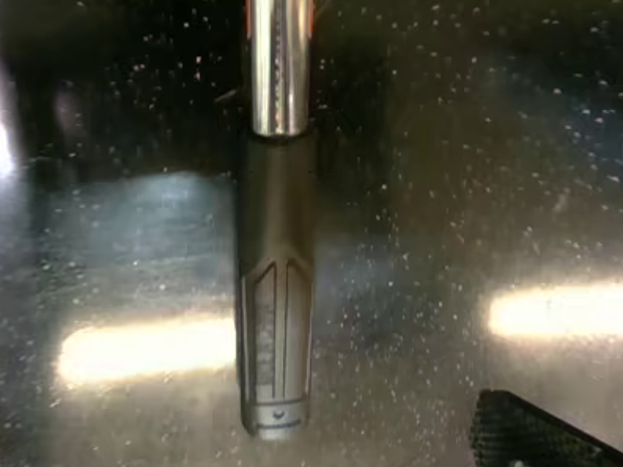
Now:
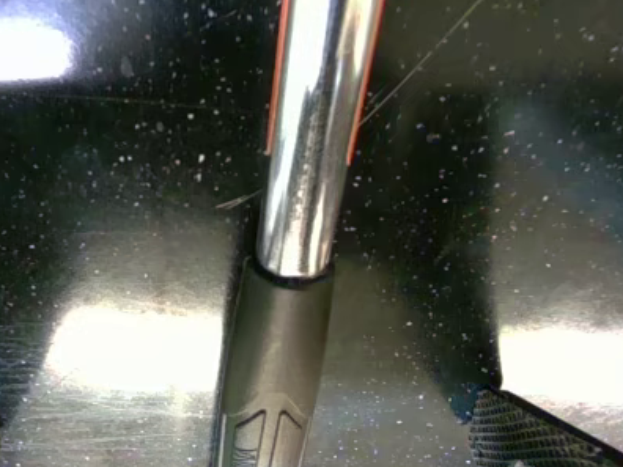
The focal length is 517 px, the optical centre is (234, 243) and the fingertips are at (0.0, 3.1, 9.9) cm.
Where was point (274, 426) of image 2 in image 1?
[284, 277]
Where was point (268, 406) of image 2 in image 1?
[276, 257]
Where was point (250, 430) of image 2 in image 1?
[265, 283]
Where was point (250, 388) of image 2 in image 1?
[260, 245]
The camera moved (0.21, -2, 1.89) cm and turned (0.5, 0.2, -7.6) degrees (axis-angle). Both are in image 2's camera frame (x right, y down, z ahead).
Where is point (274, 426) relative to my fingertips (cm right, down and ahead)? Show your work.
Match in image 1: (284, 277)
Lens distortion: small
With the camera's turn undone = (284, 277) rotated by (-0.5, -0.2, 7.6) degrees = (277, 288)
Disparity in y = 288 - 426 = -138 px
Pixels from centre = 288 - 243 = 45 px
Depth = (focal length · move down - pixels from centre · move ahead) / disparity = (517 · (-2) - 45 · 1.89) / (-138) = (-1034 - 85.05) / (-138) = -1119.05 / (-138) = 8.1 cm
Right of the camera = (x - centre x) · depth / focal length = (274 - 234) · 8.1 / 517 = 0.6 cm
Down from the camera = (y - centre y) · depth / focal length = (426 - 243) · 8.1 / 517 = 2.9 cm
From the fingertips = (right, down, depth) - fingertips = (0.6, 2.9, 8.1) - (0.0, 3.1, 9.9) = (0.6, -0.2, -1.8) cm
Would closing now pinch that exact spot? maybe
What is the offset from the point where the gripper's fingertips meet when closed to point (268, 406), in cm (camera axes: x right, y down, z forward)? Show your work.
Match in image 1: (276, 257)
Lens distortion: small
With the camera's turn undone = (276, 257) rotated by (-0.5, -0.2, 7.6) degrees = (272, 267)
Disparity in y = 267 - 406 = -139 px
Pixels from centre = 267 - 243 = 24 px
Depth = (focal length · move down - pixels from centre · move ahead) / disparity = (517 · (-2) - 24 · 1.89) / (-139) = (-1034 - 45.36) / (-139) = -1079.36 / (-139) = 7.8 cm
Right of the camera = (x - centre x) · depth / focal length = (268 - 234) · 7.8 / 517 = 0.5 cm
Down from the camera = (y - centre y) · depth / focal length = (406 - 243) · 7.8 / 517 = 2.5 cm
From the fingertips = (right, down, depth) - fingertips = (0.5, 2.5, 7.8) - (0.0, 3.1, 9.9) = (0.5, -0.6, -2.1) cm
Would closing now pinch that exact spot? maybe
